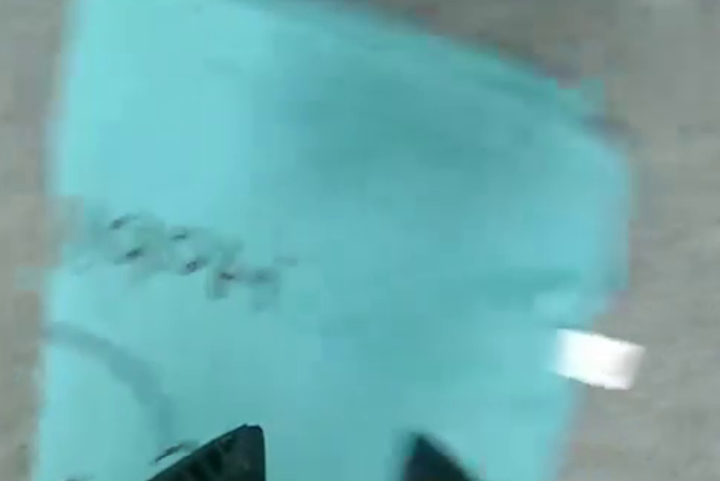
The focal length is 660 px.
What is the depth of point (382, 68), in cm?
19.5
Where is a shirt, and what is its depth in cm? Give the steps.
Location: (327, 265)
Opposite edges: (55, 261), (610, 297)
Apparent span = √((610 - 55)² + (297 - 261)²) = 556 px
True span ≈ 17.4 cm
Distance = focal length × true span / apparent span = 660 × 17.4 / 556 = 20.7 cm
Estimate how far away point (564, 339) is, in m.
0.218
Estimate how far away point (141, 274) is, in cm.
20.4
